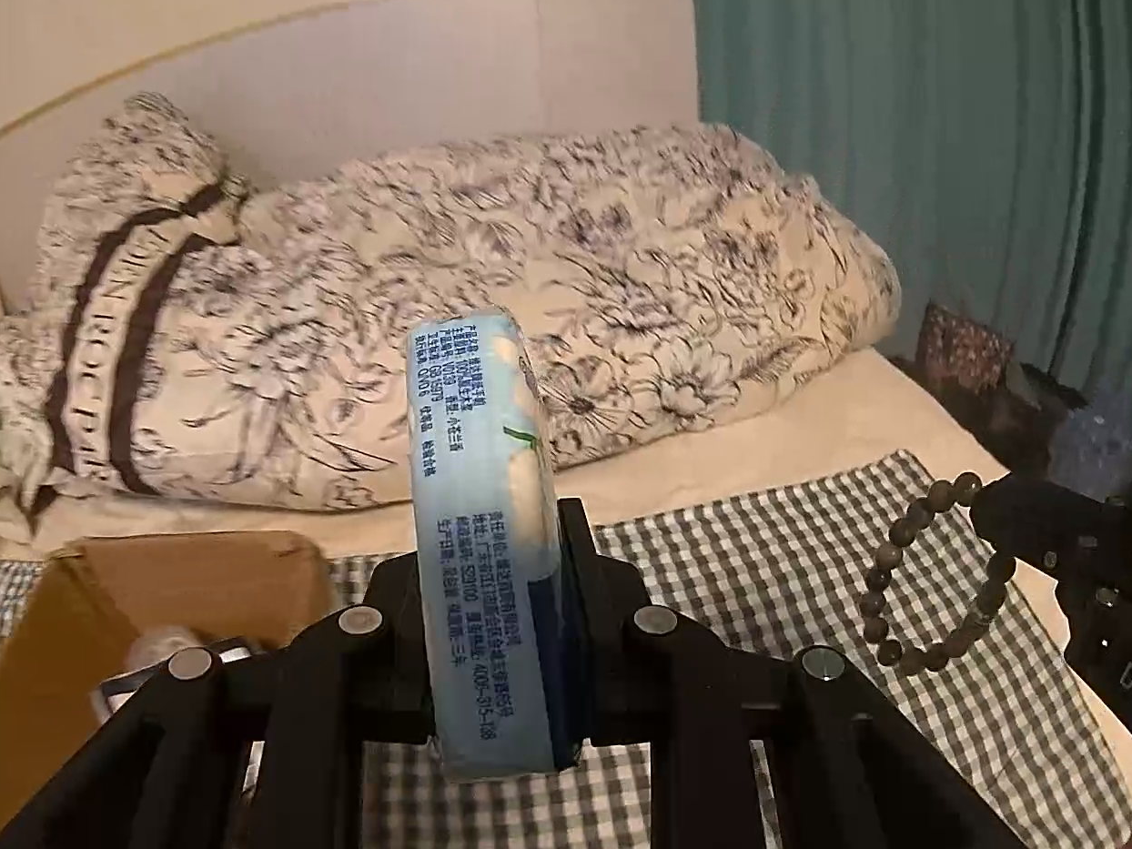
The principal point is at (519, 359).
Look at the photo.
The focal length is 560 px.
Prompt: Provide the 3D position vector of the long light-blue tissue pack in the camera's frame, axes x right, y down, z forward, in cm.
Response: -0.2, 2.5, 7.2

